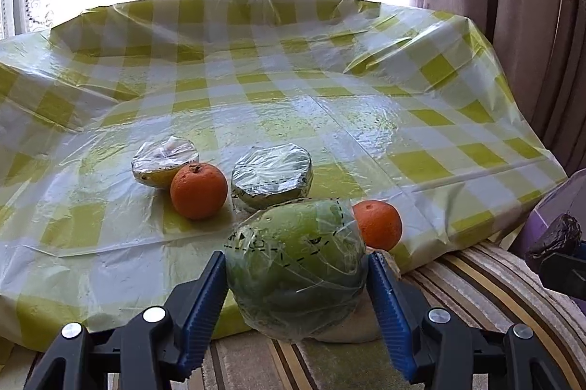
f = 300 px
is the green fruit at (295, 261) over 28 mm wide
True or false? -> true
Give me the depth of the yellow-green checked plastic cloth at (399, 103). In mm, please. Leave out the unit. -> 441
Looking at this photo, what's the depth of the green fruit at (295, 261), in mm? Leave out the unit. -> 96
